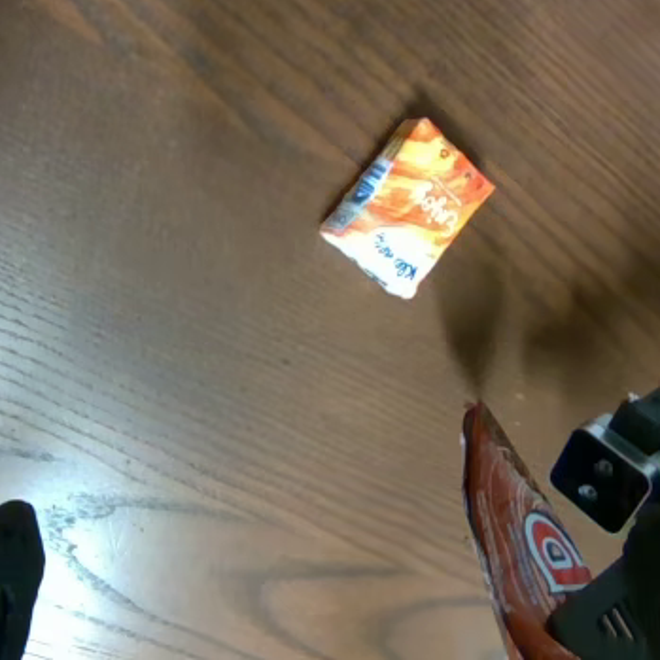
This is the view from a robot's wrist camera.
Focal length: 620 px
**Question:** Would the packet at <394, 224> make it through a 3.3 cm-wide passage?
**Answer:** no

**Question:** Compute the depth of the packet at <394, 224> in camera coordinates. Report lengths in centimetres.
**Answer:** 29.3 cm.

